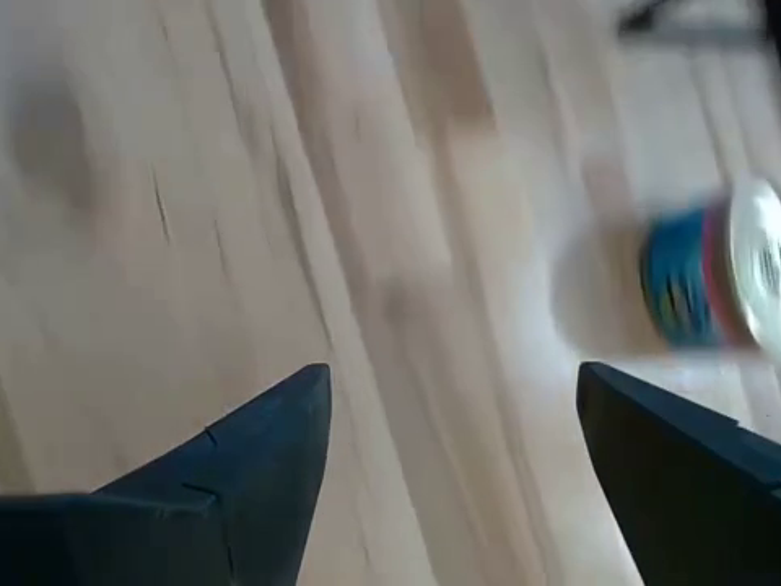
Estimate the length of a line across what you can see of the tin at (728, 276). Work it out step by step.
Real span ≈ 6.7 cm
Endpoints: (728, 194), (728, 347)
Apparent span = 347 - 194 = 153 px
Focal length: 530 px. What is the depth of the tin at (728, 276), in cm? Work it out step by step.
Distance = focal length · real span / apparent span = 530 · 6.7 / 153 = 23.2 cm
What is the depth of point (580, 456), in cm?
21.2
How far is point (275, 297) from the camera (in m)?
0.151
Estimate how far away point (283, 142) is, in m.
0.160
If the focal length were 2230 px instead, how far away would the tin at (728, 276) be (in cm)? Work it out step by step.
Distance = focal length · real span / apparent span = 2230 · 6.7 / 153 = 97.7 cm
